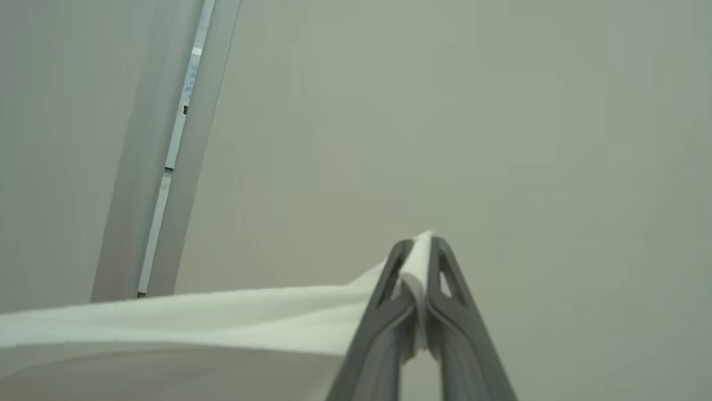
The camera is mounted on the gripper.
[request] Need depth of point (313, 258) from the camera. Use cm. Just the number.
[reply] 40.9
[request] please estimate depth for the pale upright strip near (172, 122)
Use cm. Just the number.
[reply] 43.7
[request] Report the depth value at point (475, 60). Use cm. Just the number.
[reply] 41.3
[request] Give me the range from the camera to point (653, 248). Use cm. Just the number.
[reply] 37.9
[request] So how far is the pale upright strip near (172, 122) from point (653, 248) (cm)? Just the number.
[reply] 54.4
